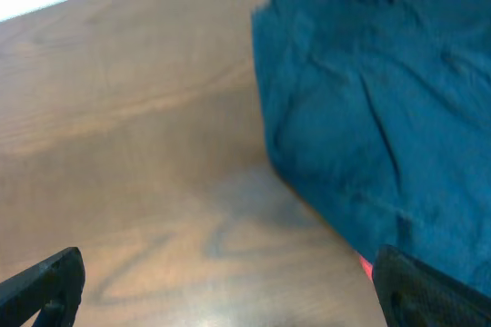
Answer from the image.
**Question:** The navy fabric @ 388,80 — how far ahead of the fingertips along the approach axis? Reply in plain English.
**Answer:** Ignoring sideways offset, the navy fabric @ 388,80 is ahead of the fingertips along the gripper's axis by 10.9 inches.

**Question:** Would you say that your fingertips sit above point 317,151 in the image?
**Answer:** No.

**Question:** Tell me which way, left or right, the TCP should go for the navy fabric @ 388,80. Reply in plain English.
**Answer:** The navy fabric @ 388,80 is positioned to the gripper's right.

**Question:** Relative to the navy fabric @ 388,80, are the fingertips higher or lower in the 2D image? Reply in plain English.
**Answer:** In the 2D image, the fingertips appear lower than the navy fabric @ 388,80.

